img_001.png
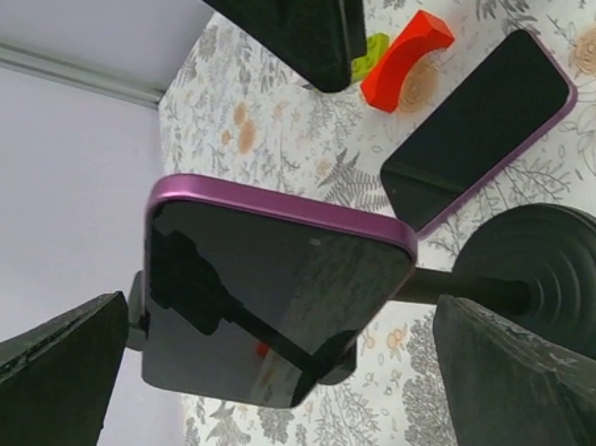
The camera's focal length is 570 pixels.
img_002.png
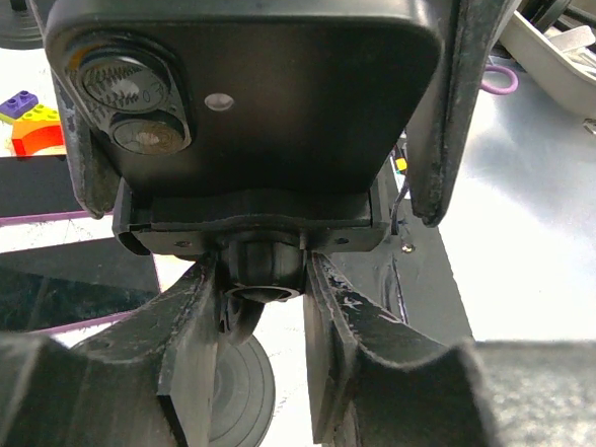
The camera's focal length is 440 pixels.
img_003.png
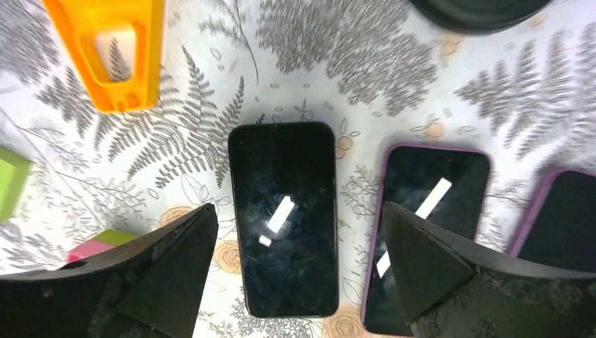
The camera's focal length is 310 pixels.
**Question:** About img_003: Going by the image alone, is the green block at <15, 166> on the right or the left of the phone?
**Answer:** Left.

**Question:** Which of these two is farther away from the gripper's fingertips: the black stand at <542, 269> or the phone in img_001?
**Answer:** The phone.

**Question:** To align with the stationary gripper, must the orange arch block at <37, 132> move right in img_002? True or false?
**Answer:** True.

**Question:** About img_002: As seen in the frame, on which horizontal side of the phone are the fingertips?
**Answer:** Right.

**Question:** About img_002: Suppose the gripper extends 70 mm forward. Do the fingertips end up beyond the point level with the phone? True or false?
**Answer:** False.

